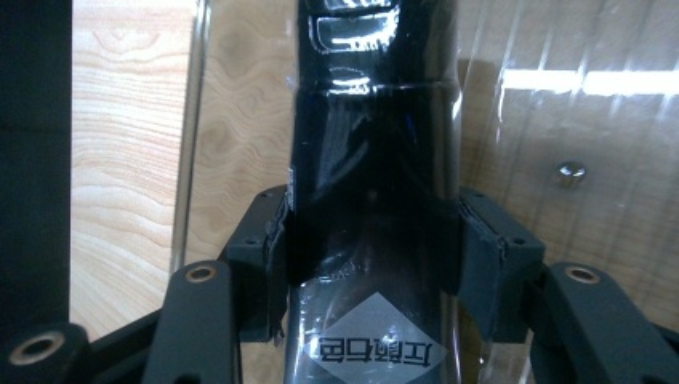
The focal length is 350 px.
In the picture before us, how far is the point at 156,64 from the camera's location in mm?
203

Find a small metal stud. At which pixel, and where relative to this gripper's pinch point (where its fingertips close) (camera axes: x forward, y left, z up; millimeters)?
[570, 170], offset (-8, -61, 13)

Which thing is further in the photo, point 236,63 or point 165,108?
point 165,108

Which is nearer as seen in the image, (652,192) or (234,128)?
(652,192)

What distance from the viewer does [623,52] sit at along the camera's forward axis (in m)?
0.10

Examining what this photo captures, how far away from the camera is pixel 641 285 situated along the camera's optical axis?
99mm

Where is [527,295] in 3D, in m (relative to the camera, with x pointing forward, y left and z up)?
(0.071, -0.039, -0.021)

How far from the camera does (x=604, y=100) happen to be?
9.9 cm

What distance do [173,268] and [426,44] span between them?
0.659 ft

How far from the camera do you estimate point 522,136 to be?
0.362 ft

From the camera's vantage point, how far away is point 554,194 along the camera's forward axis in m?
0.11

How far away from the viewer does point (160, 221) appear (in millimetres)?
216

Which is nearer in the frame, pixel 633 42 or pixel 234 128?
pixel 633 42

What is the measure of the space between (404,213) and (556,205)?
0.198 feet

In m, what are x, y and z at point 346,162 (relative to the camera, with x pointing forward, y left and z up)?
(0.078, -0.002, 0.006)

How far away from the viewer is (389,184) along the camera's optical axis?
7.8 centimetres

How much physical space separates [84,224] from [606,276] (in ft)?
1.06
